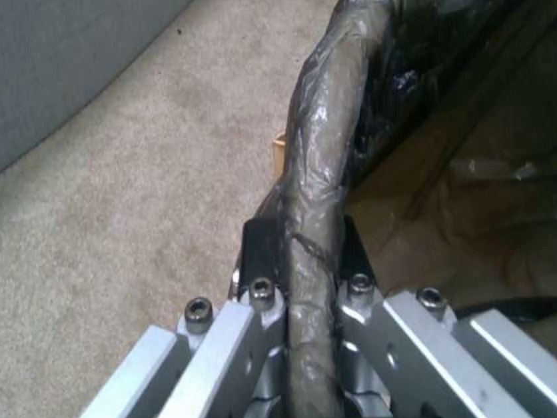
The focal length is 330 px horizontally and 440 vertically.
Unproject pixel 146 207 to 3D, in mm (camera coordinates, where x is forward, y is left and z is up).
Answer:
(478, 197, 2)

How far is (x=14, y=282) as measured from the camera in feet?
1.304

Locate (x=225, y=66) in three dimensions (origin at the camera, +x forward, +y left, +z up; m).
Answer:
(0.659, 0.108, 0.220)

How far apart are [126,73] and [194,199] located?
0.269 metres

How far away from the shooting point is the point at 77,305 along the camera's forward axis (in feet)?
1.304

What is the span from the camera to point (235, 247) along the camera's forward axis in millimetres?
463

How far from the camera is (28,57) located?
1.383 feet

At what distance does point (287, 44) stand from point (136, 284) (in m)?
0.502

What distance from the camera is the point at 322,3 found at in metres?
0.829

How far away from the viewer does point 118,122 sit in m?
0.550

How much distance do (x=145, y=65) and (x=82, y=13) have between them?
0.515ft

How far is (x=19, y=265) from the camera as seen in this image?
409mm

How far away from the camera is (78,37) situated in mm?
480

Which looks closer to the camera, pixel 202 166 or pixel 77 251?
pixel 77 251

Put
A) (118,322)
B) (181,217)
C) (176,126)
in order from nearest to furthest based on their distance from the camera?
(118,322), (181,217), (176,126)

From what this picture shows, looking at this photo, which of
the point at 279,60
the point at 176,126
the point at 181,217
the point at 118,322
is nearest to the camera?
the point at 118,322

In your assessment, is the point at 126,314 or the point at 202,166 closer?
the point at 126,314

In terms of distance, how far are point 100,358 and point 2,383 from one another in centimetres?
10.0

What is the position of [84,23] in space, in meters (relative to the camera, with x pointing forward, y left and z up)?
(0.483, 0.299, 0.216)

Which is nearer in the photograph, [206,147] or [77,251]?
[77,251]

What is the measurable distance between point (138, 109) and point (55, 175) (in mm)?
160

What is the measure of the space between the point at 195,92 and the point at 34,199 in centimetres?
29.4

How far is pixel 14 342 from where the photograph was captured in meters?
0.365
